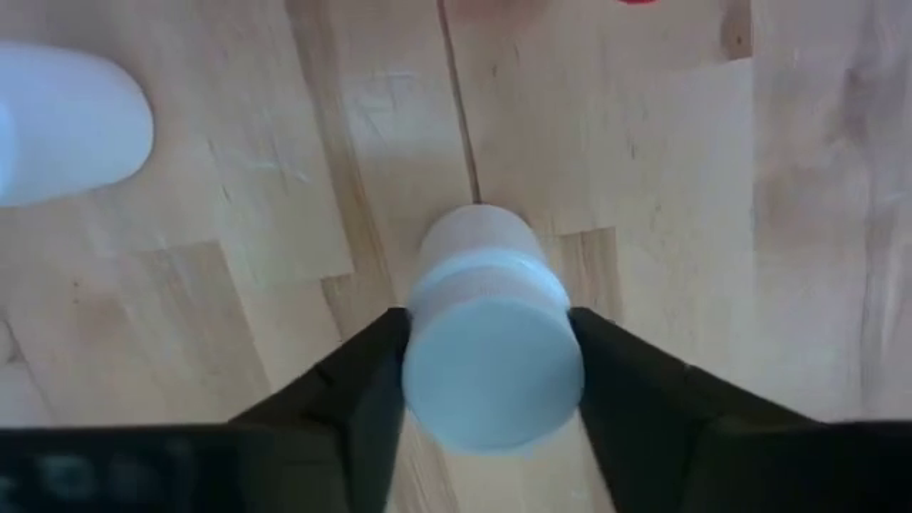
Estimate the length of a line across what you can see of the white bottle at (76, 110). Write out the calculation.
True size ≈ 3.9 cm
Edges: (76, 52), (76, 193)
Size in pixels = 193 - 52 = 141 px
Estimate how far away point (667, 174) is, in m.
0.145
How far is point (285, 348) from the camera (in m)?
0.167
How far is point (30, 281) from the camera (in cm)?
16.2
